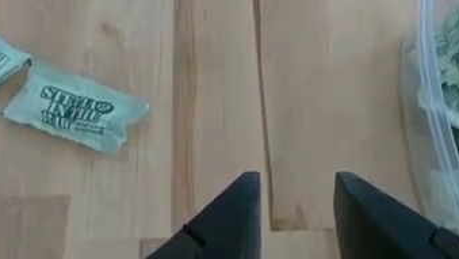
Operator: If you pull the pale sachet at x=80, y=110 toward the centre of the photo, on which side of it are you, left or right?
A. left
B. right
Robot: B
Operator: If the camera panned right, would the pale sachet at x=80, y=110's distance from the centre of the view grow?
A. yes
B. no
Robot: A
